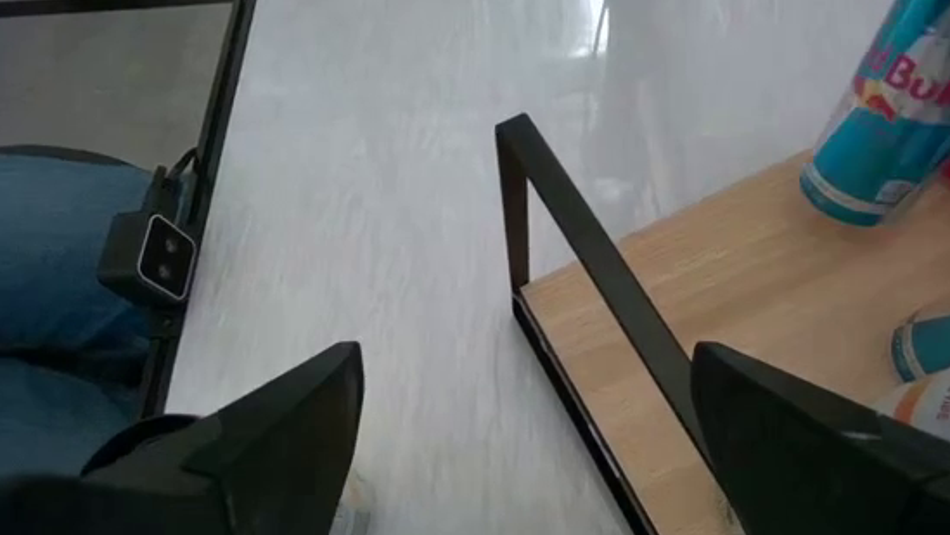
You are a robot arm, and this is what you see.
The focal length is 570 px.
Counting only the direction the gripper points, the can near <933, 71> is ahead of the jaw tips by 5 inches.
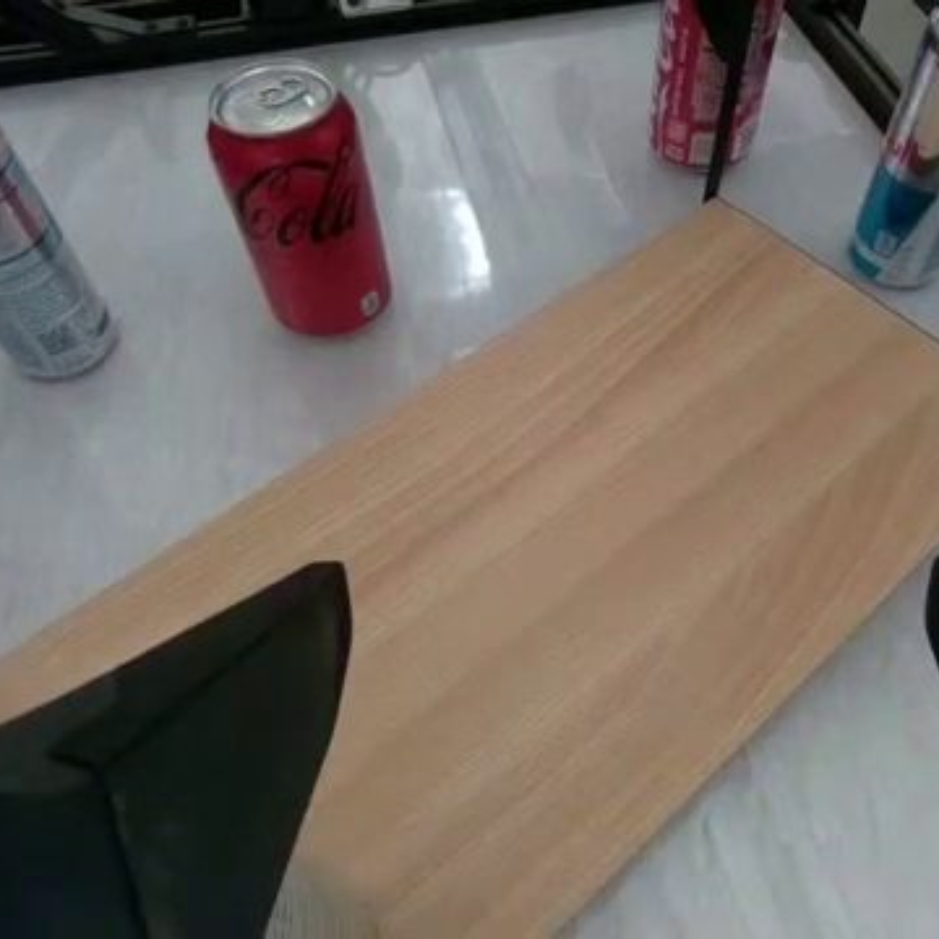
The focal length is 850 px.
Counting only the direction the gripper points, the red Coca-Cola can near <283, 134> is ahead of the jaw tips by 11 inches.
